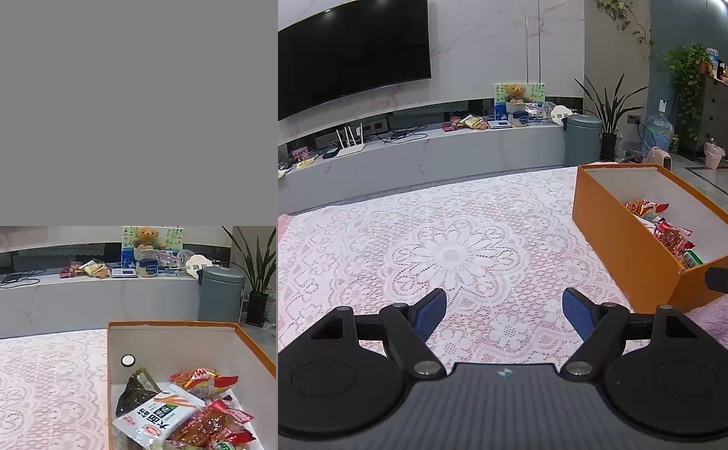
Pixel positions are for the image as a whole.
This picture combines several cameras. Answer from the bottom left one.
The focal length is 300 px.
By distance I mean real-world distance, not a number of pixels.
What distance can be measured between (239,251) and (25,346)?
5.701ft

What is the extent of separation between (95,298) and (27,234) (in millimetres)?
631

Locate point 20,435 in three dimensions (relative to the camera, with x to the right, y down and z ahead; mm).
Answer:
(-171, 135, 392)

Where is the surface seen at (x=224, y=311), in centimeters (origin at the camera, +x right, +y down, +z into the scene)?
(48.7, -16.5, 165.6)

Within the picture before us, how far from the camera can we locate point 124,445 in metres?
0.345

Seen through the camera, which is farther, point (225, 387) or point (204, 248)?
point (204, 248)

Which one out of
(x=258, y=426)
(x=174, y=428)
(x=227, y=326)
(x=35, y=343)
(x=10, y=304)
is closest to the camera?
(x=174, y=428)

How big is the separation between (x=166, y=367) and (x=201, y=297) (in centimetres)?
131.3

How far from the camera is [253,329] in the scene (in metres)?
1.927

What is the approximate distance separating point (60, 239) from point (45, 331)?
0.594m

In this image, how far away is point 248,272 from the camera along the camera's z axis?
1915 mm

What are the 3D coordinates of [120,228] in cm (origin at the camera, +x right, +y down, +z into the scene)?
(-11.0, -70.8, 183.5)

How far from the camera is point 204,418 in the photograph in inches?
14.88

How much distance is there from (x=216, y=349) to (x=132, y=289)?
1.284 m

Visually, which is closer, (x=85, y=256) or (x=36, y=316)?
(x=36, y=316)

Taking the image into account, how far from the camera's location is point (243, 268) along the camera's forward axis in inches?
78.01

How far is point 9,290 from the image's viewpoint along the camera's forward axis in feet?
5.284

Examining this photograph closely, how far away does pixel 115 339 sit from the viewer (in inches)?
18.85

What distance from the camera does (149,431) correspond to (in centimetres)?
33.8

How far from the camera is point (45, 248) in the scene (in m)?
1.880

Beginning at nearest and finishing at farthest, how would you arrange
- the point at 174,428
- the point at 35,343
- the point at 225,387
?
the point at 174,428 < the point at 225,387 < the point at 35,343

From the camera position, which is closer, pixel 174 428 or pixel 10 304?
pixel 174 428

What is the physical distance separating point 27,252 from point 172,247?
94.7 centimetres
